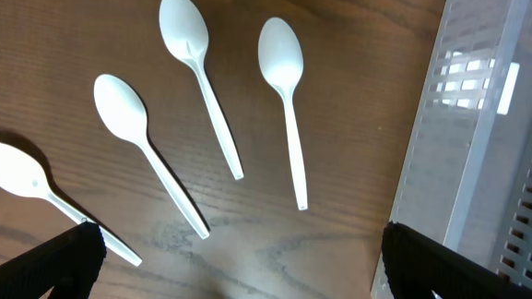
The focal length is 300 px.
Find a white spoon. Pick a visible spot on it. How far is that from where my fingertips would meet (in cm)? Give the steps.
Where the fingertips would meet: at (236, 239), depth ~ 9.5 cm
White spoon: at (278, 46), depth ~ 25.2 cm
Forward = object depth - fingertip depth = 25.2 - 9.5 = 15.7 cm
Right of the fingertips ~ 3.5 cm
Down from the fingertips ~ -10.7 cm
Total distance = sqrt(forward**2 + right**2 + down**2) = sqrt(15.7**2 + 3.5**2 + (-10.7)**2) = 19.3 cm
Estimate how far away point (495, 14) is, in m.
0.19
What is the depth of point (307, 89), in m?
0.26
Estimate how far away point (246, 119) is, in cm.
26.3
